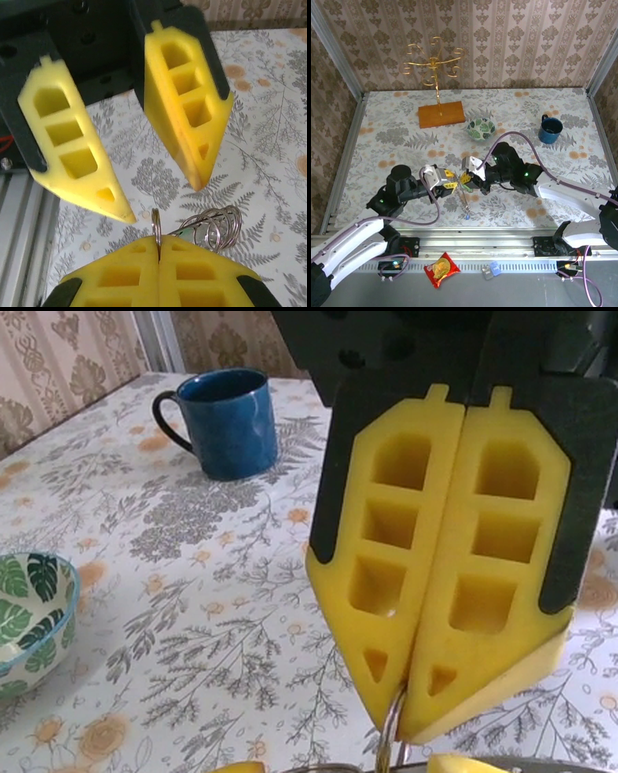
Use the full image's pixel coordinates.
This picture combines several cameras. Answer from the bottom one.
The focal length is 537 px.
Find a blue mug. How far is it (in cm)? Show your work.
Pixel: (226, 423)
Endpoints: (206, 373), (225, 481)
Size in the image = √((225 − 206)² + (481 − 373)²) = 110 px
Real size ≈ 11.1 cm
Distance = focal length × real size ÷ size in the image = 537 × 11.1 ÷ 110 = 54.2 cm
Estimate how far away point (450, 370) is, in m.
0.102
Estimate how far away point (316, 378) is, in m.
0.133
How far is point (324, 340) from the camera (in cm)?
12.1
